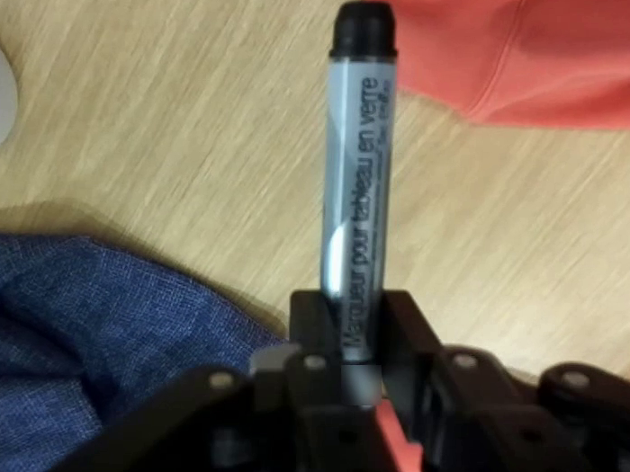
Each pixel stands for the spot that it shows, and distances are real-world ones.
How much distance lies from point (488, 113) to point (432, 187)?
5.7cm

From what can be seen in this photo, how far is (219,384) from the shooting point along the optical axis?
116mm

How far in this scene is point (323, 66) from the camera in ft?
1.249

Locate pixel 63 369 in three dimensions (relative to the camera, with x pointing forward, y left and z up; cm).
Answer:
(42.2, 16.8, -9.0)

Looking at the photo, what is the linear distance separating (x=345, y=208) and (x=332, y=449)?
0.244ft

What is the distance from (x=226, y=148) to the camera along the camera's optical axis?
0.397 meters

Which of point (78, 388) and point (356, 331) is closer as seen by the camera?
point (356, 331)

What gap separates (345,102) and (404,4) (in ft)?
0.726

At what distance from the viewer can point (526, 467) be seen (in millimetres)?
94

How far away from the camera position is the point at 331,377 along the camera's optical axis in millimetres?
123

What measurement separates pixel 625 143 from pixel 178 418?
1.235 ft

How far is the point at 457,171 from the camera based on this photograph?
1.356ft

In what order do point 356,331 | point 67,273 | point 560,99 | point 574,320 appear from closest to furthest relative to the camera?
point 356,331 < point 560,99 < point 67,273 < point 574,320

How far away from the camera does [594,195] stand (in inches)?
16.77

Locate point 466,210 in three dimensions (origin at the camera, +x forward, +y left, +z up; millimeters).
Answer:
(425, -92, 15)

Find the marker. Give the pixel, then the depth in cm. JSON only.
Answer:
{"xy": [360, 162], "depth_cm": 15.7}

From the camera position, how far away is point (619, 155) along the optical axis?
0.416 meters

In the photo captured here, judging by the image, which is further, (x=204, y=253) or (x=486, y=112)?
(x=204, y=253)
